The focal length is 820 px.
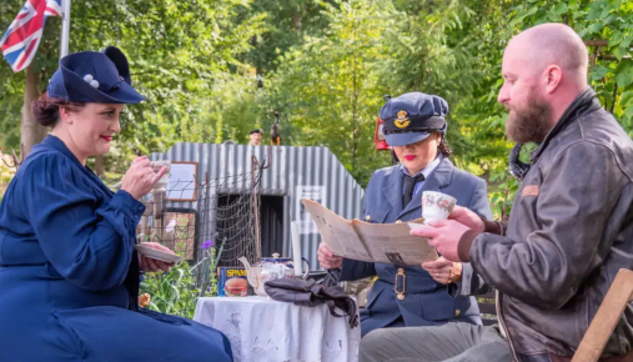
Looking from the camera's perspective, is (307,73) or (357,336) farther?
(307,73)

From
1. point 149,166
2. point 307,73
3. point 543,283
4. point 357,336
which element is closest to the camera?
point 543,283

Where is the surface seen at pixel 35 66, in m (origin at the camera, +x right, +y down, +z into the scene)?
(-6.10, -2.48, 17.84)

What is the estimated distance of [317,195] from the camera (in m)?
11.4

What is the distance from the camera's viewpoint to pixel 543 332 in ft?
8.08

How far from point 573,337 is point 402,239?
760mm

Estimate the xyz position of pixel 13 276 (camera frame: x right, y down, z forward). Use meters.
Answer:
(-1.06, 0.33, 2.84)

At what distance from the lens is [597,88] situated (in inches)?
235

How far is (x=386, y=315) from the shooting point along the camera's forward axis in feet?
12.7

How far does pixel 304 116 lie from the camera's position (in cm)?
1587

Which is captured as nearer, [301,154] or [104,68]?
[104,68]

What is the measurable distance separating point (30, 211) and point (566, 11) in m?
4.26

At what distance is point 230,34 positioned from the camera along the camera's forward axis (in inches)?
953

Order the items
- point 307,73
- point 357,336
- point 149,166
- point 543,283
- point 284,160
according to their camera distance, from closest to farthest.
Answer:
point 543,283 → point 149,166 → point 357,336 → point 284,160 → point 307,73

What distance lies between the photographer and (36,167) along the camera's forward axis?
286 cm

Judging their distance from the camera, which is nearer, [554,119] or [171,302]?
[554,119]

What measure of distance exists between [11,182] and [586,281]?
1.94 metres

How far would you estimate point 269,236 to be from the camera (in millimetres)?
11307

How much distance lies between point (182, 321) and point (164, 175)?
24.3 inches

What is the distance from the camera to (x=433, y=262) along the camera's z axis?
131 inches

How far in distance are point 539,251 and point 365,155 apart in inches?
500

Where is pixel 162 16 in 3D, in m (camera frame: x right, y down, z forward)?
(-3.72, -3.97, 19.98)

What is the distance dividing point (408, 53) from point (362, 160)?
203 cm
